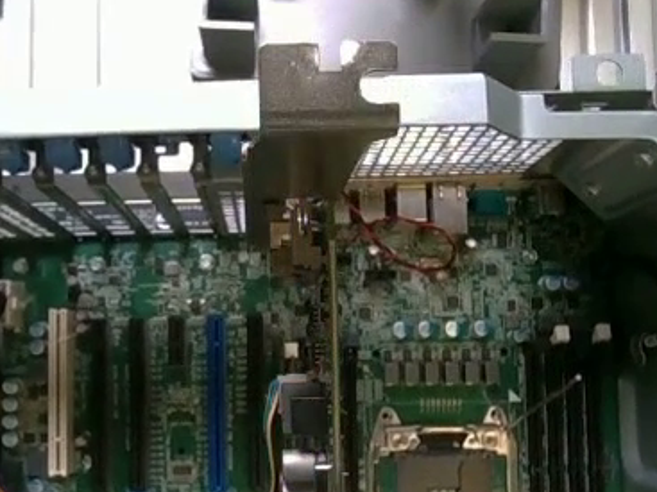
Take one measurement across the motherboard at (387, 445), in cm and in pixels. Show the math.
Actual size ≈ 31.8 cm
Edge pixels: (2, 467), (615, 433)
Size in pixels = √((615 - 2)² + (467 - 433)²) = 614 px
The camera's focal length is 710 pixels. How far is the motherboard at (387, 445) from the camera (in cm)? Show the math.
Depth = focal length · actual size / size in pixels = 710 · 31.8 / 614 = 36.8 cm
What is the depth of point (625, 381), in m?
0.357
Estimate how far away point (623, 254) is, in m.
0.352
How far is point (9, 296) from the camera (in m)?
0.358
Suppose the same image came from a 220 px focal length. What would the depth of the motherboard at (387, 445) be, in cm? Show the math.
Depth = focal length · actual size / size in pixels = 220 · 31.8 / 614 = 11.4 cm
